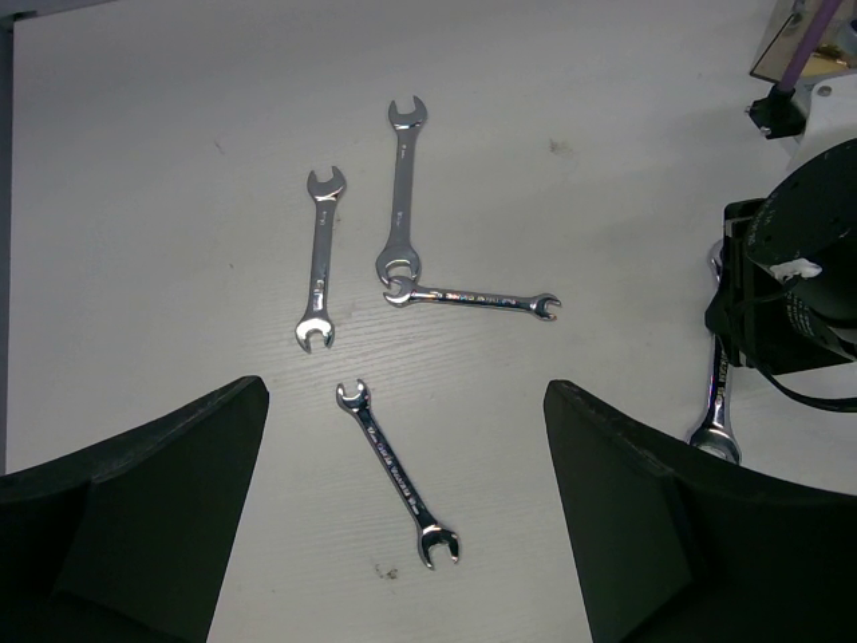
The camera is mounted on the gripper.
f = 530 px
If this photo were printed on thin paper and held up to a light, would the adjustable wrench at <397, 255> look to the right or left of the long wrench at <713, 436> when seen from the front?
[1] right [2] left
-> [2] left
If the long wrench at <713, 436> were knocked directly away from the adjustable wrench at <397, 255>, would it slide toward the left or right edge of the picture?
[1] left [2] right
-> [2] right
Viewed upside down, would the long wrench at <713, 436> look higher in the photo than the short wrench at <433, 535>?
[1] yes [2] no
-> [2] no
